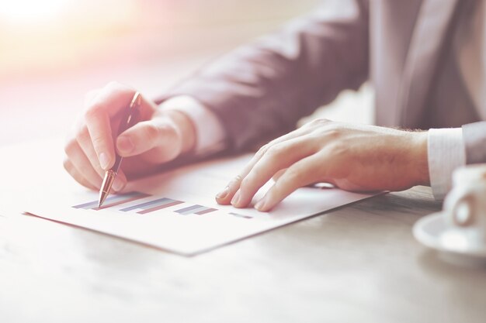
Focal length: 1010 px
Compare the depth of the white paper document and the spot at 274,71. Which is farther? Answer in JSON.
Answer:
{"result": "spot at 274,71"}
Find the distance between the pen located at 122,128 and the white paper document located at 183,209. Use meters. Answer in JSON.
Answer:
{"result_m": 0.148}
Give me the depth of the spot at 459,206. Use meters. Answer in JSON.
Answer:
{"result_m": 0.724}
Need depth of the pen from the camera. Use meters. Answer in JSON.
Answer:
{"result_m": 1.002}
